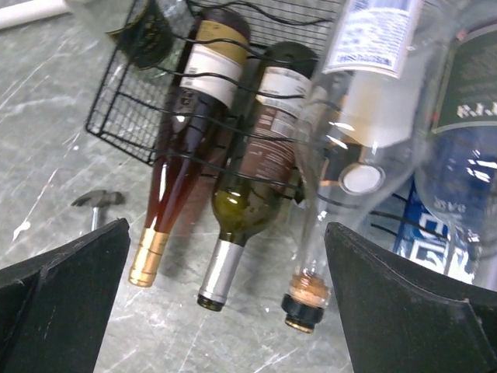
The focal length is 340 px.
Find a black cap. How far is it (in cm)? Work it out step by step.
Pixel: (304, 316)
Edges: (281, 307), (318, 322)
Apparent size = sqrt((318 - 281)^2 + (322 - 307)^2) = 40 px
Real size ≈ 2.6 cm
Distance from the camera = focal length * real size / apparent size = 340 * 2.6 / 40 = 22.1 cm
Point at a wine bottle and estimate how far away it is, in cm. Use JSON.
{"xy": [144, 38], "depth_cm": 38.1}
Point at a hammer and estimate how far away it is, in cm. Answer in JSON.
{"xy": [98, 198], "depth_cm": 43.0}
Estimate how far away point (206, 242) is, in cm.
41.1
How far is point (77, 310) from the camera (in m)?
0.10
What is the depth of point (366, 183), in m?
0.23
